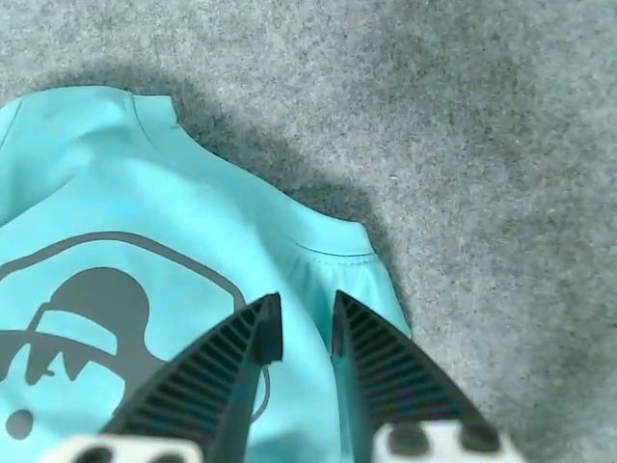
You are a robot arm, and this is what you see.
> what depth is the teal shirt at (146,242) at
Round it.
About 18 cm.
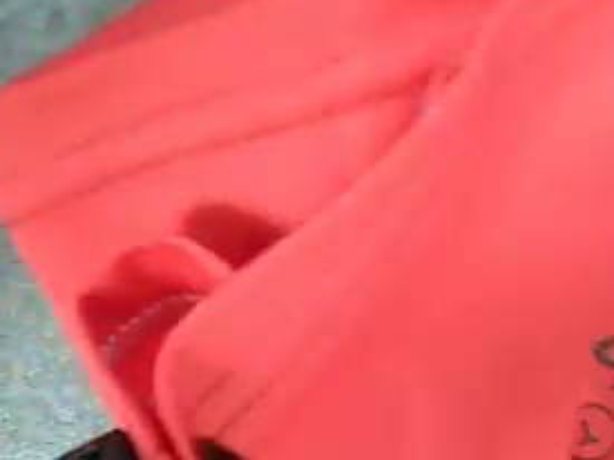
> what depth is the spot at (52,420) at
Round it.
About 21 cm.
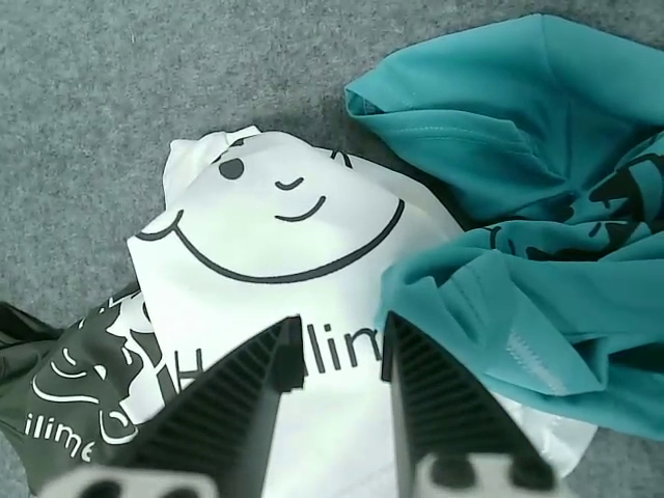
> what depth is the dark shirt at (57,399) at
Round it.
About 27 cm.
